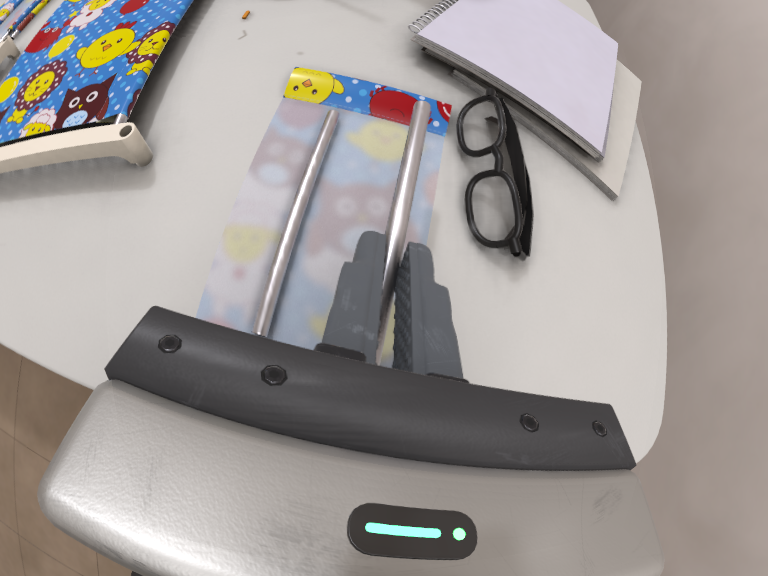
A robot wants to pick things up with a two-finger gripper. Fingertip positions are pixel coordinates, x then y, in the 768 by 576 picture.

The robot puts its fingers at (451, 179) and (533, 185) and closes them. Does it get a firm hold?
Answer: Yes

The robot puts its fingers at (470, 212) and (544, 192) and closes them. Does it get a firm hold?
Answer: Yes

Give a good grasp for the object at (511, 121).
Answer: [[447, 163], [535, 183]]

